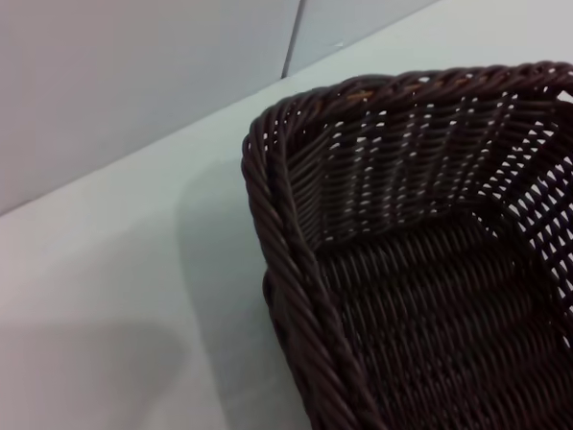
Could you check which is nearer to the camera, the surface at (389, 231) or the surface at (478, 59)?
surface at (389, 231)
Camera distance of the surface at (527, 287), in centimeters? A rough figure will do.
42
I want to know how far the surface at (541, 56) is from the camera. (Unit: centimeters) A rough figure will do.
53
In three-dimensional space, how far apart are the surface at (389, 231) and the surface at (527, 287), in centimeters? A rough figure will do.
10
